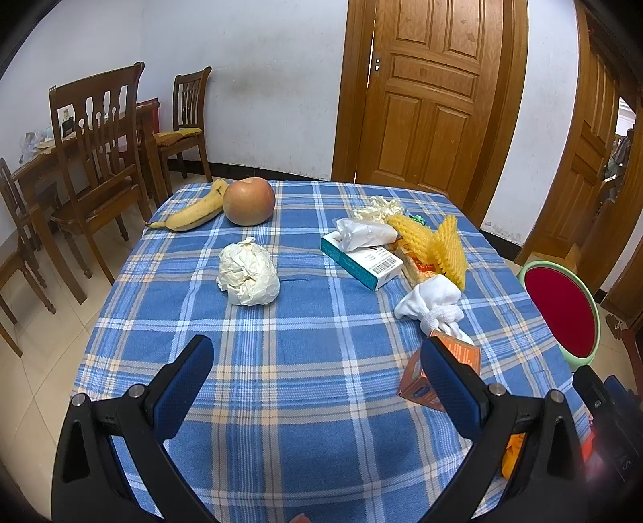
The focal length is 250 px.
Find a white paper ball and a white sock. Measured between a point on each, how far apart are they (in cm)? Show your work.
White paper ball: pixel (248, 273), depth ≈ 21.3 cm
White sock: pixel (434, 308), depth ≈ 19.7 cm
Gap across the image ≈ 16.6 cm
Depth gap = 21.3 − 19.7 = 1.6 cm
Total distance = √(gap across the image² + depth gap²) = √(16.6² + 1.6²) = 16.7 cm
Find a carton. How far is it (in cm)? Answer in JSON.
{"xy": [362, 262], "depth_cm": 26.3}
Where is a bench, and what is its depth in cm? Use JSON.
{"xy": [306, 402], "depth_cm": 16.6}
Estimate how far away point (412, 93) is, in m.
1.150
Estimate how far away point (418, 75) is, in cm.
105.9
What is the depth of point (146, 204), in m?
0.910
